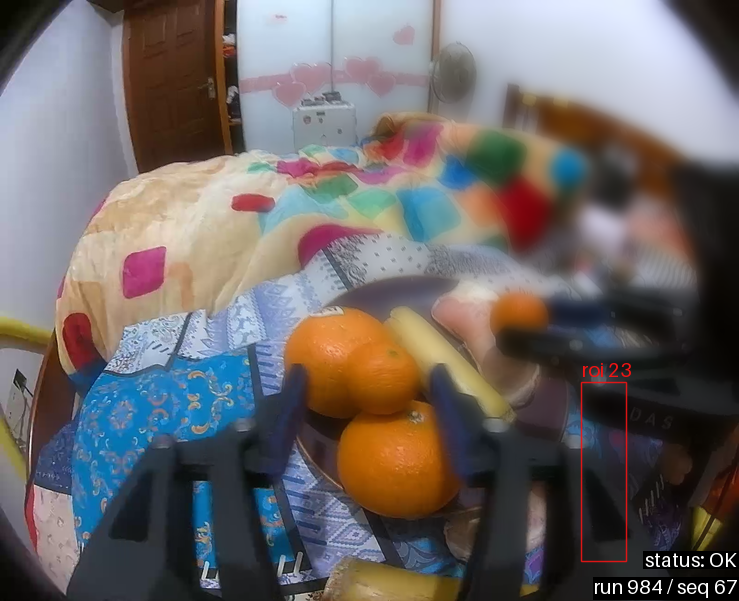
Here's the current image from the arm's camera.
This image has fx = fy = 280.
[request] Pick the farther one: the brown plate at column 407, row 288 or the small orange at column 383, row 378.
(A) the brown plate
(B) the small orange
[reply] A
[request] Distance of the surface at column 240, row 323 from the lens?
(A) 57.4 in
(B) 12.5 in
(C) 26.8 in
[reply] B
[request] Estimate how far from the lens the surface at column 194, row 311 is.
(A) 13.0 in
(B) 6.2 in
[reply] A
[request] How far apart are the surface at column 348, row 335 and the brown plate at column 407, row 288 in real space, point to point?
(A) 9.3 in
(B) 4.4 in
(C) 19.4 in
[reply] B
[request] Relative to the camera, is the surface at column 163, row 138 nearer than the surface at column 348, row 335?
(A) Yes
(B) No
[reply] B
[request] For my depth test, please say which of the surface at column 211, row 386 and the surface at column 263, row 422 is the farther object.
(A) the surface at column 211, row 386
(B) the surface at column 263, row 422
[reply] A
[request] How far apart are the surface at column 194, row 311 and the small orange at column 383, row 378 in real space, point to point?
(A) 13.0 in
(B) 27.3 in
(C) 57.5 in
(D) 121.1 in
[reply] A
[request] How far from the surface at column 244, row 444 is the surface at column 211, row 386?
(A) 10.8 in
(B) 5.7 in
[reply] B
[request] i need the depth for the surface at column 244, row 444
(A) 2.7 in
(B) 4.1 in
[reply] A
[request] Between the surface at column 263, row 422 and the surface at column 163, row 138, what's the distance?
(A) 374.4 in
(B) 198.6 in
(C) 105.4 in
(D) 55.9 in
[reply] C
